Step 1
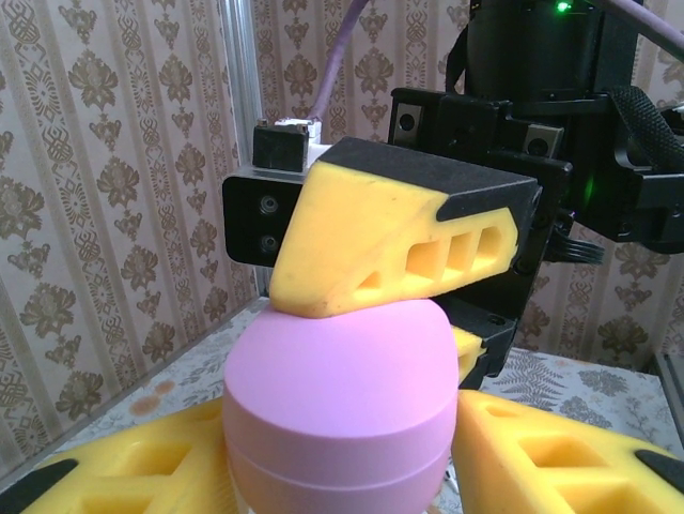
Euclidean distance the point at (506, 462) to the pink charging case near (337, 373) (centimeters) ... 2.9
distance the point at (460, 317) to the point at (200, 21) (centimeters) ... 74.5
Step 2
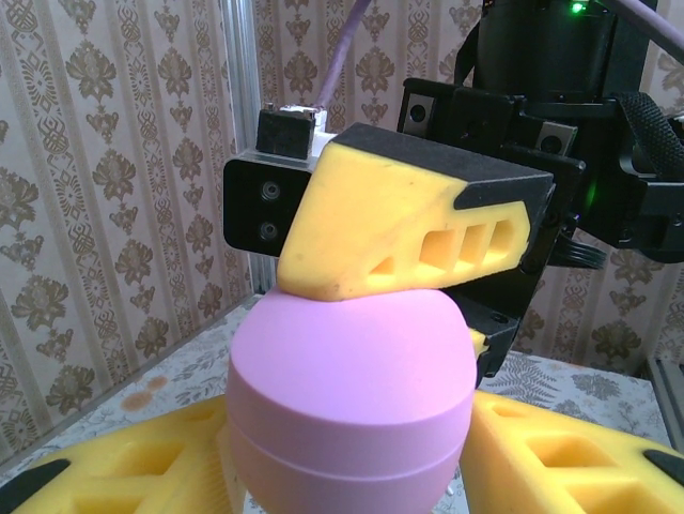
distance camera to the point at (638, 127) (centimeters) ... 18.4
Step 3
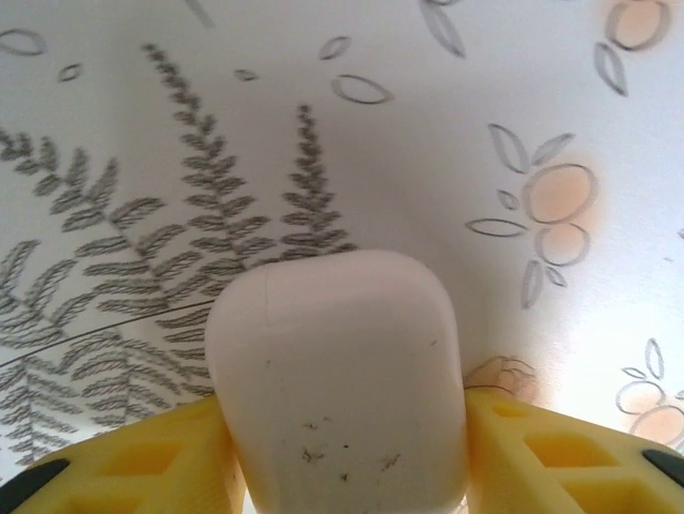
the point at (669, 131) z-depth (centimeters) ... 7.3
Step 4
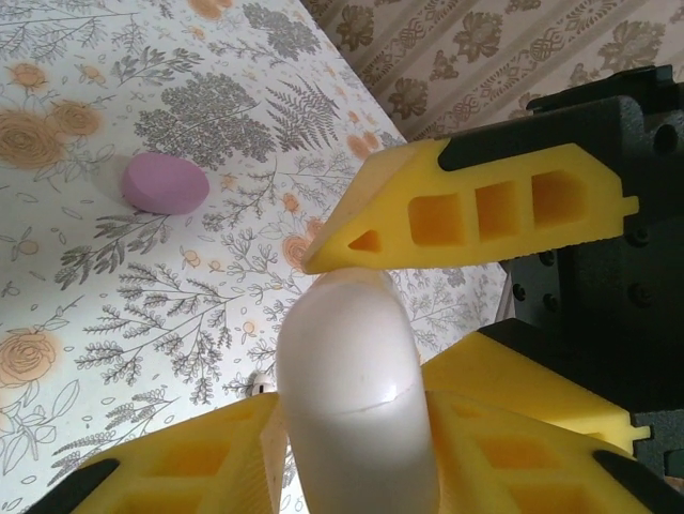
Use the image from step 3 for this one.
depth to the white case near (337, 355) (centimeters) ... 6.8
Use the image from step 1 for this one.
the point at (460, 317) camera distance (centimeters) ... 14.0
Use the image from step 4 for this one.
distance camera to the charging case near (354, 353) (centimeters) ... 5.9
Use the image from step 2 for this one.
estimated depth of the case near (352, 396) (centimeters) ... 5.6
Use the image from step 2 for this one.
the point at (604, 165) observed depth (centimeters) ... 19.7
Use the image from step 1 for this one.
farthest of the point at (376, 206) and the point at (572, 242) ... point at (572, 242)
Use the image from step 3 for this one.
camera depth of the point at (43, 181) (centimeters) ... 7.9
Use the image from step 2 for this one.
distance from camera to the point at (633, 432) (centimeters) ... 51.5
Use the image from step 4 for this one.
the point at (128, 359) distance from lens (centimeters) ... 25.3
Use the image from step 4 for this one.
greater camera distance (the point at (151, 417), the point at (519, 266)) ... point at (151, 417)
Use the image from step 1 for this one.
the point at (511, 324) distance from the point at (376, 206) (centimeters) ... 7.8
